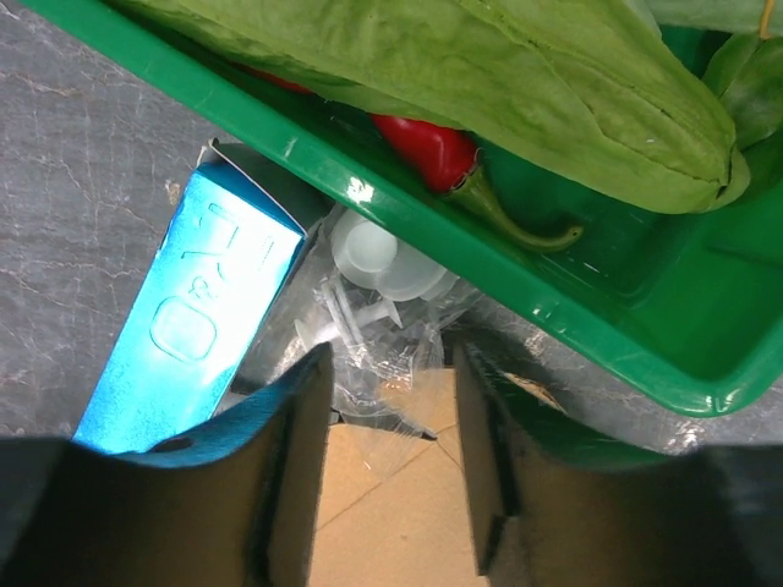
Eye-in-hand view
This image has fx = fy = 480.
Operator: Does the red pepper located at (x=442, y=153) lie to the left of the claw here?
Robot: No
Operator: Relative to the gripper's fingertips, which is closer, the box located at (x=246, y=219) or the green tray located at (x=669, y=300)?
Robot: The box
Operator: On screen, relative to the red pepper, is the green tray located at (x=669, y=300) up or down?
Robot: Down
